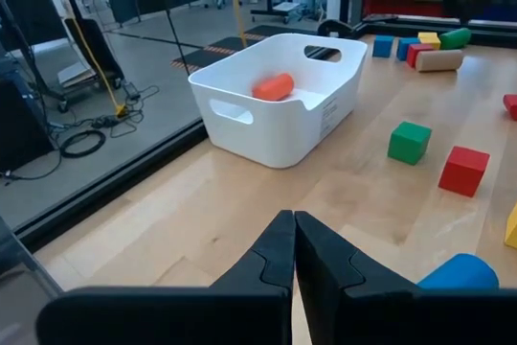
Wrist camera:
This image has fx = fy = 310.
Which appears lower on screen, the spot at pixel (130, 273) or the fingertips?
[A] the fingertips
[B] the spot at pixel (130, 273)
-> B
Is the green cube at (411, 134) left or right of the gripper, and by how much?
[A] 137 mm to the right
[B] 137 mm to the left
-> A
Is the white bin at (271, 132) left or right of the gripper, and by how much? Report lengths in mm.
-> 3 mm to the left
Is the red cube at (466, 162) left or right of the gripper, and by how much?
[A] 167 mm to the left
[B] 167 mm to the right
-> B
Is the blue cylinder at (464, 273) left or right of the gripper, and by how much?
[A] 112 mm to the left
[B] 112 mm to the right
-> B
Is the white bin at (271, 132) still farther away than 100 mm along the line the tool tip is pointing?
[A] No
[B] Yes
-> B
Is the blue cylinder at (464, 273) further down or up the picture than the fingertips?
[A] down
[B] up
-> A
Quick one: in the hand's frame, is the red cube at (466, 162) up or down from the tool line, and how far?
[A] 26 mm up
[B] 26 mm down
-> B
